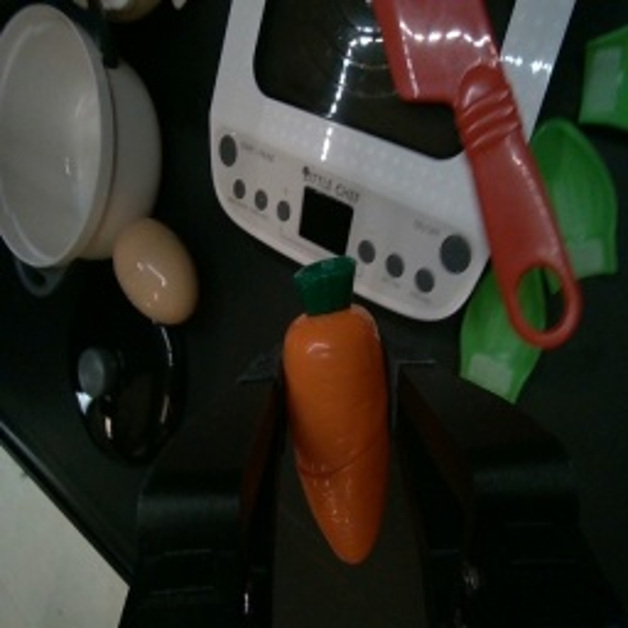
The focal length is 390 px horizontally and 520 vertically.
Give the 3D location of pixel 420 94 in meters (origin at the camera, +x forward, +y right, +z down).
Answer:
(0.154, 0.042, -0.066)

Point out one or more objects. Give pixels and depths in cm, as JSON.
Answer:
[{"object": "white pot", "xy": [69, 123], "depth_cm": 23.5}, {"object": "white stove", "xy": [327, 168], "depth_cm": 16.6}, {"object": "red toy knife", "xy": [479, 123], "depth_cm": 14.9}, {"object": "black lid", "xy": [118, 383], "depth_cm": 23.8}, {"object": "orange carrot", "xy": [337, 432], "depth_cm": 10.9}, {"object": "egg", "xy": [153, 271], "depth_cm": 20.3}]

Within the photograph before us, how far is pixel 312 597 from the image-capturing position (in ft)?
0.715

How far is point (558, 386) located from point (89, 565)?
0.333 meters

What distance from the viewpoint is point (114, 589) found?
0.936 feet

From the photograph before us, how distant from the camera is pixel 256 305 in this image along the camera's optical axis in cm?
22.1

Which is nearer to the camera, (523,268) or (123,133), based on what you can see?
(523,268)

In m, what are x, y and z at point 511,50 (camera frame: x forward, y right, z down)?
(0.148, 0.076, -0.076)

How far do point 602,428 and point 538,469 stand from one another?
11.6 centimetres

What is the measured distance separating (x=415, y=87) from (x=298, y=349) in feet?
0.323

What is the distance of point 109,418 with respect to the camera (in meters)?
0.244

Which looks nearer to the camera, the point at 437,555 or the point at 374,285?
the point at 437,555

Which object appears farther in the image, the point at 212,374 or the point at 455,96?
the point at 212,374

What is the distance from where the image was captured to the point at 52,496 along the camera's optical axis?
311 millimetres

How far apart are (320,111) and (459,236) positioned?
0.238 ft

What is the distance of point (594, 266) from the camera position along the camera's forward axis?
159mm

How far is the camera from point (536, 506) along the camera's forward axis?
2.81 inches

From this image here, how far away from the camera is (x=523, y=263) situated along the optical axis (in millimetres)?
145
